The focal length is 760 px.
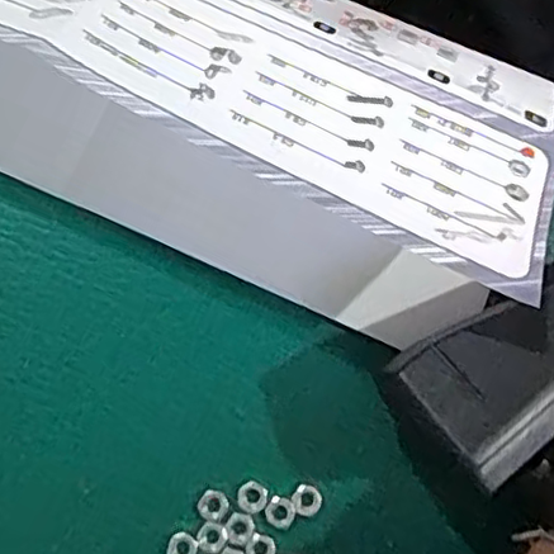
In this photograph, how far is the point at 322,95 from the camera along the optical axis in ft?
0.578

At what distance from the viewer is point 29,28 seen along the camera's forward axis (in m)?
0.157

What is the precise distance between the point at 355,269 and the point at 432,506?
59 millimetres

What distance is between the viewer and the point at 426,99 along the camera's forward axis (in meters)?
0.182

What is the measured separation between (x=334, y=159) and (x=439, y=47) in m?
0.059

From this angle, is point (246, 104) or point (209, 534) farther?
point (209, 534)

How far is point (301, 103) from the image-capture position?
17.3 centimetres

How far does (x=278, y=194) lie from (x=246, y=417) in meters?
0.057

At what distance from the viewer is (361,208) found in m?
0.157

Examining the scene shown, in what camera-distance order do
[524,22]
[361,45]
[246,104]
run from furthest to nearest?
[524,22]
[361,45]
[246,104]

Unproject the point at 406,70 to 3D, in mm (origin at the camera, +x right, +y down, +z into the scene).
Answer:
(33, -52, 187)

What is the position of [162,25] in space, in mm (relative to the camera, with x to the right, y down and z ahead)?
(-27, -59, 173)

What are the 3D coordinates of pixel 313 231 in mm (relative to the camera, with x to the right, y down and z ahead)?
(10, -12, 202)

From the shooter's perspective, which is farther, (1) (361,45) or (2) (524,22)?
(2) (524,22)

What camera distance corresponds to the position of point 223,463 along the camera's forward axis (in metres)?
0.199

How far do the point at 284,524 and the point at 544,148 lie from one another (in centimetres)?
11.0

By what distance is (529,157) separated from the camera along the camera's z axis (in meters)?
0.179

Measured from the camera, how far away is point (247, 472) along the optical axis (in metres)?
0.198

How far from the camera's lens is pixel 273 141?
16.3 centimetres

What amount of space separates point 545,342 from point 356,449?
56mm

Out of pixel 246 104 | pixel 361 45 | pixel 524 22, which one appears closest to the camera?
pixel 246 104

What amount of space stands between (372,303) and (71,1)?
10.5 centimetres

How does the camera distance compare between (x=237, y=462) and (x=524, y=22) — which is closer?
(x=237, y=462)
